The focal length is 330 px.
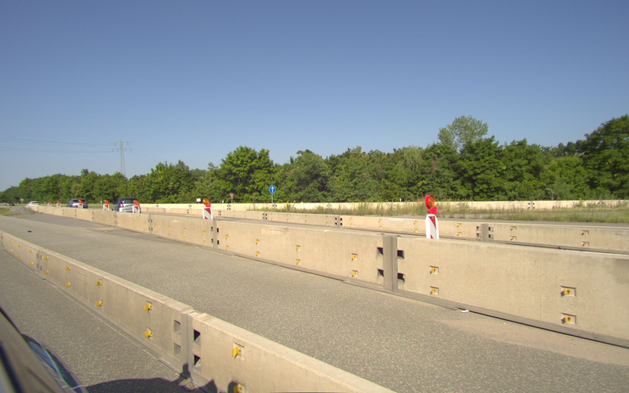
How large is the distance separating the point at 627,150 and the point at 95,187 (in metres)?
96.5

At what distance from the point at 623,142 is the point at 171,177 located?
66702 mm

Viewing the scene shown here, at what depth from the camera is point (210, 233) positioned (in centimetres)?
962

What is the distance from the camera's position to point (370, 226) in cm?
1251

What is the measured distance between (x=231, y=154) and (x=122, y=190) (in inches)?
1441

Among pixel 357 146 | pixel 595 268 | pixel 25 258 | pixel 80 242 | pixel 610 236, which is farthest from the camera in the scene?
pixel 357 146

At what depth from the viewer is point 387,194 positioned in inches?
1592

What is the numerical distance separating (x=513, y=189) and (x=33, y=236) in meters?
44.1

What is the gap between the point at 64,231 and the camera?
16.7 m

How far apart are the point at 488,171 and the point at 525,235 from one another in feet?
112

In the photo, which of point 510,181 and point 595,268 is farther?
point 510,181

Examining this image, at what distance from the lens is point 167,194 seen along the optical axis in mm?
58854

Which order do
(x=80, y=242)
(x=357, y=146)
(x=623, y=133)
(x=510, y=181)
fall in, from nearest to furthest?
1. (x=80, y=242)
2. (x=510, y=181)
3. (x=623, y=133)
4. (x=357, y=146)

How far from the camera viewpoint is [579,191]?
137 ft

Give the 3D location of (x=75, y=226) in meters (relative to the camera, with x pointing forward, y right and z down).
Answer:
(19.67, -14.12, 1.84)

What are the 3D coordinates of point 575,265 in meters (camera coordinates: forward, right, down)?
(3.36, 2.74, 0.70)

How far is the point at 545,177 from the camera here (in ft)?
133

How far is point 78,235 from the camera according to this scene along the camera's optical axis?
14546mm

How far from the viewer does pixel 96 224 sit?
2118 cm

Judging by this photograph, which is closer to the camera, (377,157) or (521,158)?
(521,158)

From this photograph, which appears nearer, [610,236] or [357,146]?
[610,236]

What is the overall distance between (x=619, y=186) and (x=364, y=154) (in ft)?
133

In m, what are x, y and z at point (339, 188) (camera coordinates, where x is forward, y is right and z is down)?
(42.42, 3.92, -0.87)
